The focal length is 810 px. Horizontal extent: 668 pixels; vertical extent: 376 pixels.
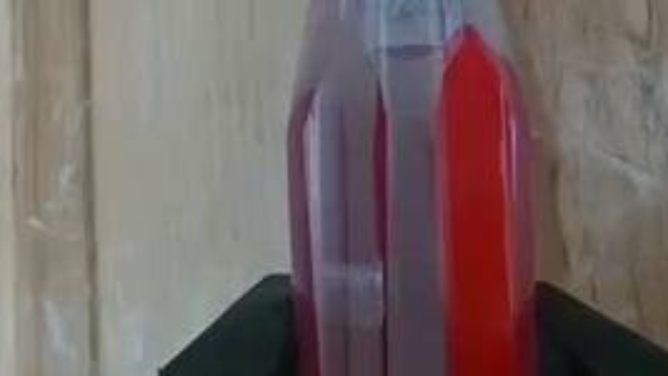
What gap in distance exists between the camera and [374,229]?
86 millimetres

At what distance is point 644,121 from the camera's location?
11.1cm

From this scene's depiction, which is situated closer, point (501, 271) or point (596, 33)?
point (501, 271)

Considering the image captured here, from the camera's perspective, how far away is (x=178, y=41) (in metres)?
0.139

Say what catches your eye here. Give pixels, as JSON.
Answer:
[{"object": "clear red-striped screwdriver handle", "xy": [414, 171]}]

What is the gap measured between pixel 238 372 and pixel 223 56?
0.071 metres

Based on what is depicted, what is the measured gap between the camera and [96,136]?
0.143 meters

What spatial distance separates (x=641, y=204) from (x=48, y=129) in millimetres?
102

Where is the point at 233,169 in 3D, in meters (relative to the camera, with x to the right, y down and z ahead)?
(-0.016, -0.003, 0.133)

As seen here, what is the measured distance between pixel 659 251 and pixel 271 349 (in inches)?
2.23

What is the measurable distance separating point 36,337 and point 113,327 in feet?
0.055

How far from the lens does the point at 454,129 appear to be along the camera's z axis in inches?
3.36

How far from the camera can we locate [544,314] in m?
0.093

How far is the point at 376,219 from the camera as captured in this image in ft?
0.281

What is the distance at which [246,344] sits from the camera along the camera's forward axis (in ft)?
0.273

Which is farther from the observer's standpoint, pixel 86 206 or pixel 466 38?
pixel 86 206

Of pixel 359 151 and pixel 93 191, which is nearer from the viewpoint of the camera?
pixel 359 151

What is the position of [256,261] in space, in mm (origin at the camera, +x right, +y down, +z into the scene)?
(-12, 12, 130)
